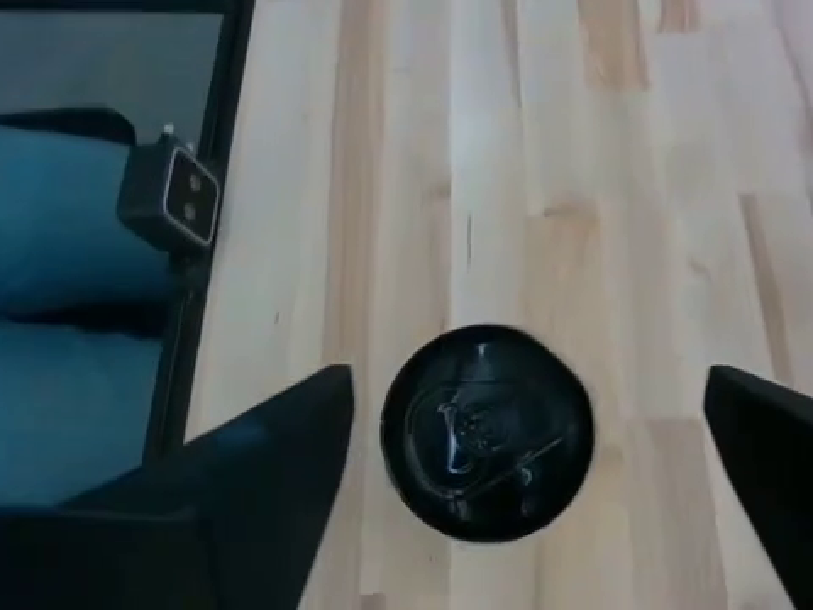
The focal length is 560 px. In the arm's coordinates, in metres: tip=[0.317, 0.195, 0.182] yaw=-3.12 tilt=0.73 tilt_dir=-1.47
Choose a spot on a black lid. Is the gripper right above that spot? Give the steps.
Black lid: pixel (485, 414)
Going straight down, the gripper lands at: (542, 424)
Gap right in the image ≈ -0.015 m
Gap up in the image ≈ 0.002 m
Image right, in the arm's axes = (cos(yaw), sin(yaw)) = (cos(-3.12), sin(-3.12)) = (-1.000, -0.022)
Image up, in the arm's axes = (-sin(yaw), cos(yaw)) = (0.022, -1.000)
Move = gap right · image right + gap up · image up = -0.015 · (-1.000, -0.022) + 0.002 · (0.022, -1.000) = (0.015, -0.002) m
Goal = tip + move = (0.317, 0.195) + (0.015, -0.002) = (0.332, 0.193) m
Length of the move = √(0.015² + (-0.002)²) = 0.015 m
Lined up (within 0.02 m)? 0.015 < 0.02, so yes
